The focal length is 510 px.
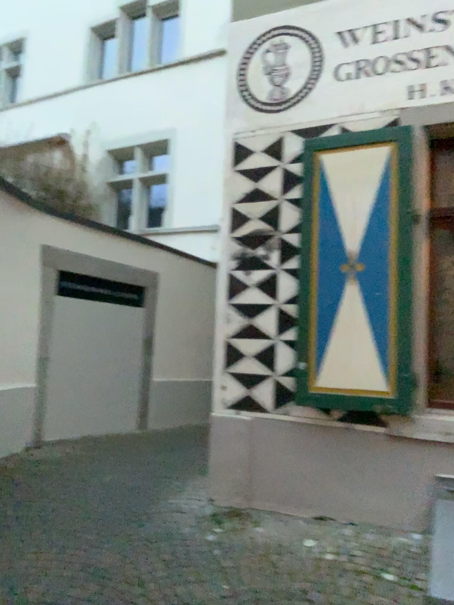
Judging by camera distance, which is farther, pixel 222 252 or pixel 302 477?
pixel 222 252

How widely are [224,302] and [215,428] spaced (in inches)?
37.7

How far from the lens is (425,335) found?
330 centimetres

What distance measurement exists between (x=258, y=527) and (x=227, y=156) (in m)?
2.78

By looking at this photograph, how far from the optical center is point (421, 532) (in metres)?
3.09

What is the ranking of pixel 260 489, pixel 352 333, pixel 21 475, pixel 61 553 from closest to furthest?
pixel 61 553, pixel 352 333, pixel 260 489, pixel 21 475

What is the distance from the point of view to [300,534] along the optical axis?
125 inches

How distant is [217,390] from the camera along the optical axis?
3.90 meters

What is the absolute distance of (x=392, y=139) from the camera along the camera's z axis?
11.3 ft

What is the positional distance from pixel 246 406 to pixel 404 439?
45.1 inches

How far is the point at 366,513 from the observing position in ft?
10.9

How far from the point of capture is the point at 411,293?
3.30 m

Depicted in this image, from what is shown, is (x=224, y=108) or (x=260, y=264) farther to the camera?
(x=224, y=108)

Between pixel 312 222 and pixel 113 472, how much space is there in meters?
2.65

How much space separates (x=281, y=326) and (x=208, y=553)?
62.6 inches

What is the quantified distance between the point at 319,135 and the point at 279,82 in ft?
1.97

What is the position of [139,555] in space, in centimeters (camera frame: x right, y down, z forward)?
(-48, 145, 283)

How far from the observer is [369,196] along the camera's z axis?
3.47 metres

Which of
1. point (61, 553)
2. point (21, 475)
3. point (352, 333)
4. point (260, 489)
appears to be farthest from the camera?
point (21, 475)

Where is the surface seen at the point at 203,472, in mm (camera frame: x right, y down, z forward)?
(-201, 1565, 4480)

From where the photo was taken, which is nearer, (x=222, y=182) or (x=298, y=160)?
(x=298, y=160)

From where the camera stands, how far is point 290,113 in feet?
12.7

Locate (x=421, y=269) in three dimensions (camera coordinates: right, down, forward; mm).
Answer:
(1272, -173, 3307)
